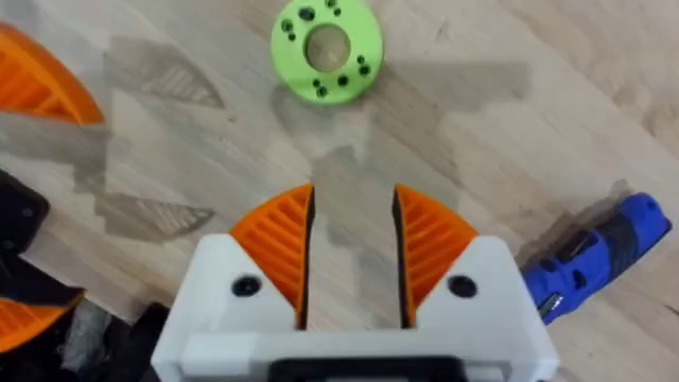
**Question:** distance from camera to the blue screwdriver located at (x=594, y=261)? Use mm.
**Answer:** The camera is 327 millimeters from the blue screwdriver located at (x=594, y=261).

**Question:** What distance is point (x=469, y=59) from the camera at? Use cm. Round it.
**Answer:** About 32 centimeters.

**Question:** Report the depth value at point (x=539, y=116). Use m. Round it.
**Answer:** 0.33 meters from the camera.

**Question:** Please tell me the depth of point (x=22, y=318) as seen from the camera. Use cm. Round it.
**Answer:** 20 centimeters or so.

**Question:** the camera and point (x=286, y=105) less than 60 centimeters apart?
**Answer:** Yep.

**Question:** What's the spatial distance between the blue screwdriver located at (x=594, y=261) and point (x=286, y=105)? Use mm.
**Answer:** roughly 293 millimeters

